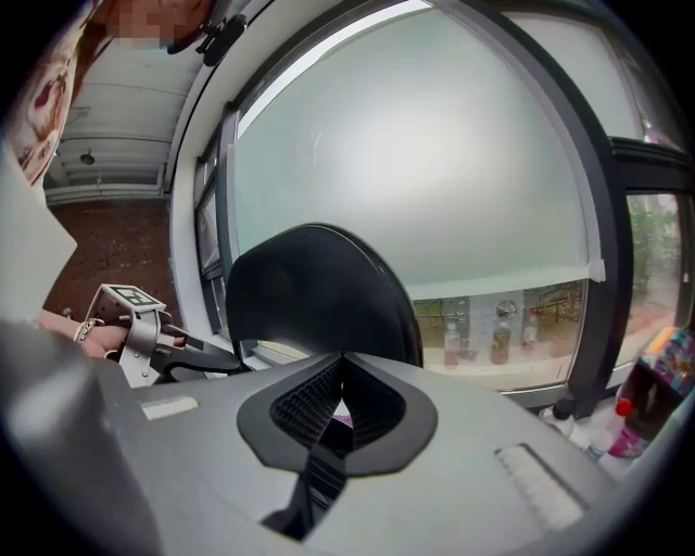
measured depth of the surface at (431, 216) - 15.3 in
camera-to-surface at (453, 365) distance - 17.1 in
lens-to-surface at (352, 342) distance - 6.4 in
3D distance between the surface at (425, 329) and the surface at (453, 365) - 6.2 in
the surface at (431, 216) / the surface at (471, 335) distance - 14.2 in
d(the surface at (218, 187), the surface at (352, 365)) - 53.1 in
